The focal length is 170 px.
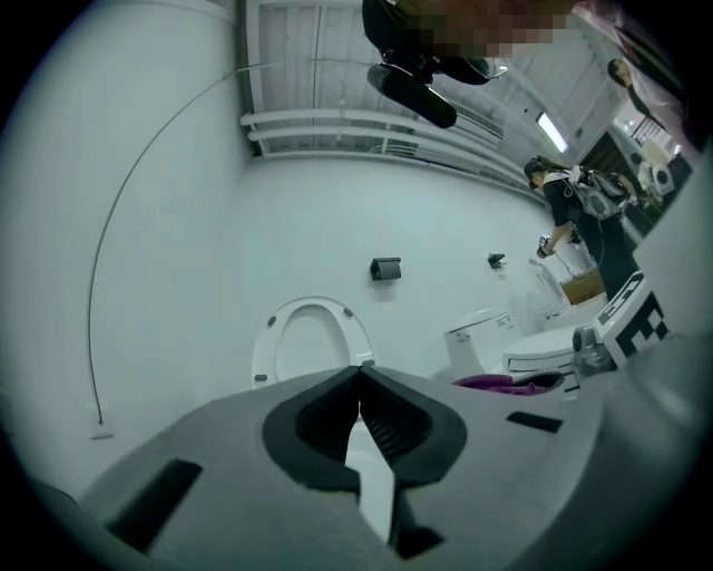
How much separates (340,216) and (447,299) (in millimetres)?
951

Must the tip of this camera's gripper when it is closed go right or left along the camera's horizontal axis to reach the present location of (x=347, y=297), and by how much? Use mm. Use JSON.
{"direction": "left", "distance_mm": 64}

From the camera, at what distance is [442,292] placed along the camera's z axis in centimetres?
107.1

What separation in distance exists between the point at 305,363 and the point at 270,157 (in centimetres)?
199.7

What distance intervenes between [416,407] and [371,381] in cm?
3.5

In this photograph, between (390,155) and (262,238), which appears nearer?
(262,238)

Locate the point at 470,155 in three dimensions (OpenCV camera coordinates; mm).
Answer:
(1493, -1704, 1630)

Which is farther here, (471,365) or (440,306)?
(440,306)

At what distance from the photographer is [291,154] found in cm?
140.8

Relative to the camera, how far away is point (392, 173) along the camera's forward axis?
1.555 metres

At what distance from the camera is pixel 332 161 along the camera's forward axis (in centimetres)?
150.7

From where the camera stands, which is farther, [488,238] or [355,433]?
[488,238]

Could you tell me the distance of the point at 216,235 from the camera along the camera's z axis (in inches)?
37.49

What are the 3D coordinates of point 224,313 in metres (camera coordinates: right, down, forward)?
(-0.740, 0.161, 0.794)

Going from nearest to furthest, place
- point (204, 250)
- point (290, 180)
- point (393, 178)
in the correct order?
1. point (204, 250)
2. point (290, 180)
3. point (393, 178)

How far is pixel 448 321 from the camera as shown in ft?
3.263

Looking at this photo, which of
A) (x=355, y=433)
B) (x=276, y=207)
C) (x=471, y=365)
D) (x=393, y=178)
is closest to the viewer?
(x=355, y=433)

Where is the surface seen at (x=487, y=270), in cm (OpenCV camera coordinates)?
(112.5, -12.8, 123.7)

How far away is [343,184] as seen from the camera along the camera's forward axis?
1341 mm

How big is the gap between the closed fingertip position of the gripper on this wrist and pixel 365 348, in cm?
42.2

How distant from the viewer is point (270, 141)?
57.60 inches

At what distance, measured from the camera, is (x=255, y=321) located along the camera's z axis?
2.675 feet

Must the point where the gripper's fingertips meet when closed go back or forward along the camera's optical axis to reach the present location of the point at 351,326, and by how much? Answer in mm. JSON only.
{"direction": "forward", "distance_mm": 440}

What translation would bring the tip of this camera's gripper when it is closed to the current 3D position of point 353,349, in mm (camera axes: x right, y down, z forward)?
(-18, 145, 388)

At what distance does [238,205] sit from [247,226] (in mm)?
278

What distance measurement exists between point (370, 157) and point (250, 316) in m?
1.953

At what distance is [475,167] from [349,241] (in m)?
2.448
